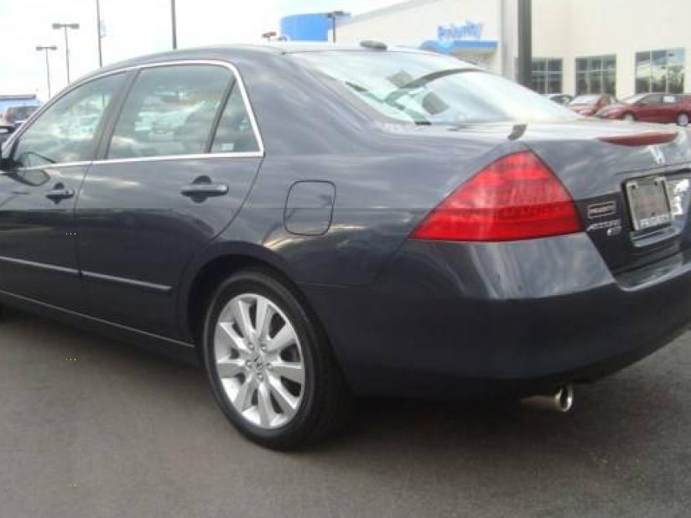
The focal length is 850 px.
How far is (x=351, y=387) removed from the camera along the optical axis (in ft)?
10.2

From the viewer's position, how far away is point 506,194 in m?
2.72

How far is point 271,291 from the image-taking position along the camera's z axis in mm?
3235

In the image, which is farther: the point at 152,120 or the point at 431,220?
the point at 152,120

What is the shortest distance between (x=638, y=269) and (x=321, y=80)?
1422 millimetres

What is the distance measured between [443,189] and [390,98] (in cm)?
82

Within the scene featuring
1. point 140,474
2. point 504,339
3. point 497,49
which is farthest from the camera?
point 497,49

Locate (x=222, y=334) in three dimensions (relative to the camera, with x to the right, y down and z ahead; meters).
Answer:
(-0.51, 0.31, 3.51)

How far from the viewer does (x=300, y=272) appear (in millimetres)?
3067

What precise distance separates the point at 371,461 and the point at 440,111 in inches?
57.1

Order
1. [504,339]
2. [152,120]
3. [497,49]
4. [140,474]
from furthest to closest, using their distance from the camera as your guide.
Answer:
[497,49]
[152,120]
[140,474]
[504,339]

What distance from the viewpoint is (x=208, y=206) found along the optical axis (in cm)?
345

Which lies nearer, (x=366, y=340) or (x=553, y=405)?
(x=366, y=340)

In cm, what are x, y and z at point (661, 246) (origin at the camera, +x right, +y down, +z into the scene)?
(118, -5, 320)

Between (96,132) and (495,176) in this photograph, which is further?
(96,132)

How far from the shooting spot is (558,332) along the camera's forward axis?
8.90 ft

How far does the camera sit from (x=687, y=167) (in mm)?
3456

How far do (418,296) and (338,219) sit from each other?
0.42 metres

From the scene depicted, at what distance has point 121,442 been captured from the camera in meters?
3.60

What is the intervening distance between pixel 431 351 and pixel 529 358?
324mm

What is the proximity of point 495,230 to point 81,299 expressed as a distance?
241 cm

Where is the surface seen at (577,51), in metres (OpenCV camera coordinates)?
(14.54, -13.02, 53.48)

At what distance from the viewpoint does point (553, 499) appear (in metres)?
2.95
